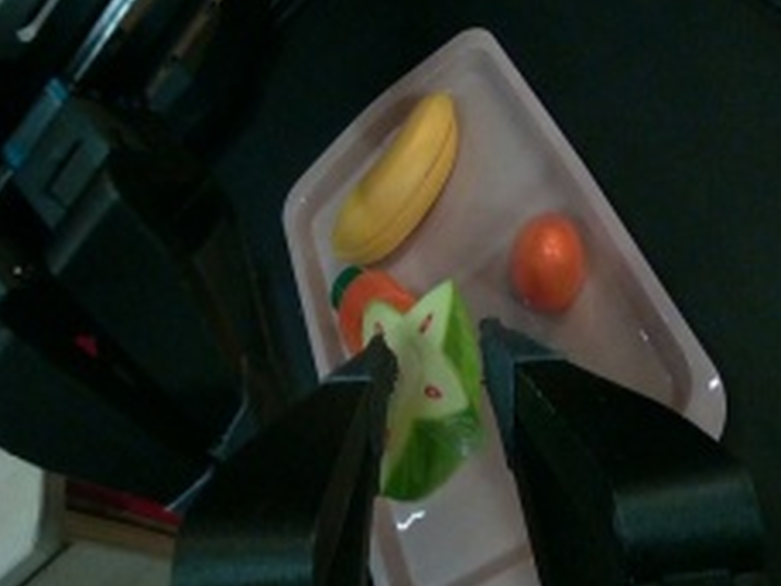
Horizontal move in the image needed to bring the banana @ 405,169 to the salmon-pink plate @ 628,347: right.
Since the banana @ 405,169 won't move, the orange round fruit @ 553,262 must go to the left in the image to meet it.
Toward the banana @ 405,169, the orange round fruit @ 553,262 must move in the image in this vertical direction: up.
